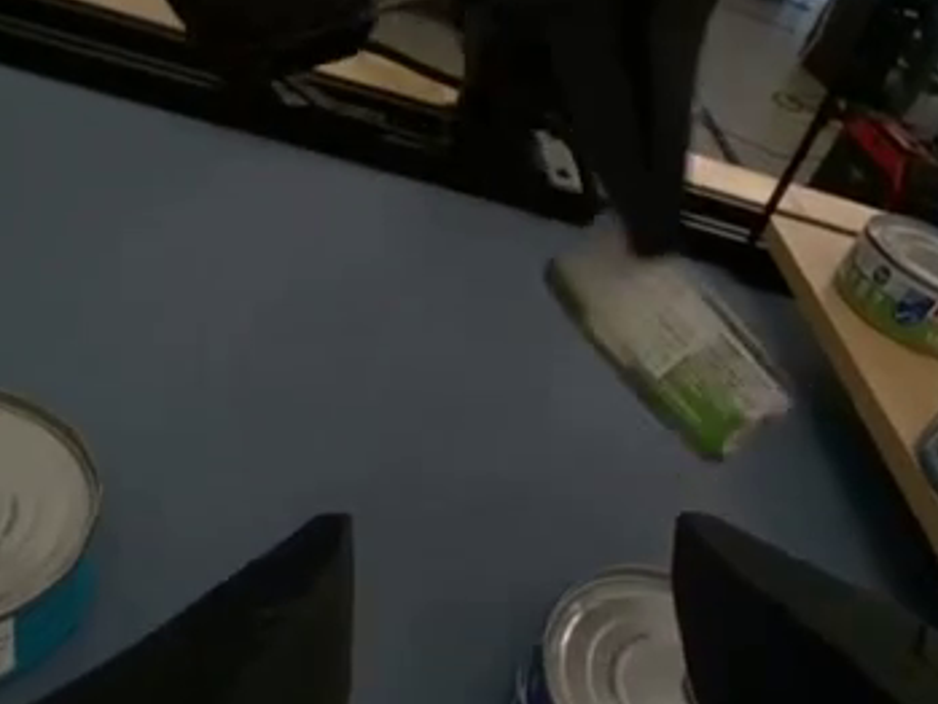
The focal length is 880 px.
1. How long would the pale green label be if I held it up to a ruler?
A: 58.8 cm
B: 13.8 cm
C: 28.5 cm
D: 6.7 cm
D: 6.7 cm
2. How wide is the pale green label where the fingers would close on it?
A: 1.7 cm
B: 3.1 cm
B: 3.1 cm
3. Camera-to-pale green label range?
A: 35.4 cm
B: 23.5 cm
B: 23.5 cm
